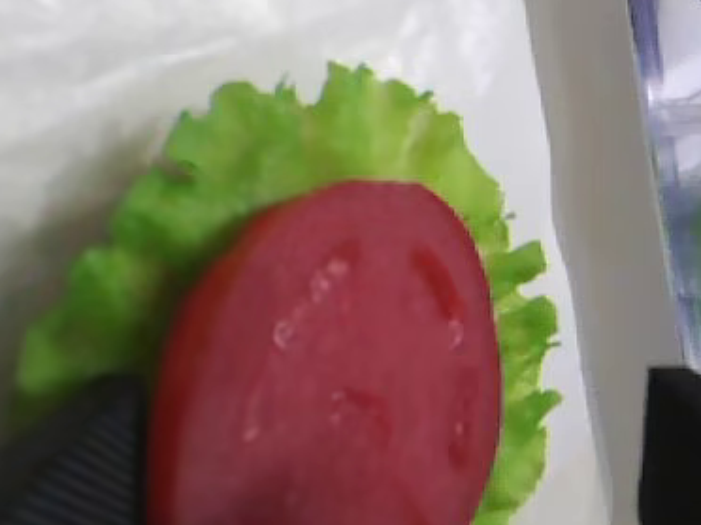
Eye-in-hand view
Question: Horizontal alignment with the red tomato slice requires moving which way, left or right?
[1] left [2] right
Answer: 1

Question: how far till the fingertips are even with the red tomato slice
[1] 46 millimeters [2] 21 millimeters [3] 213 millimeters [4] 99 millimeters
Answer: 2

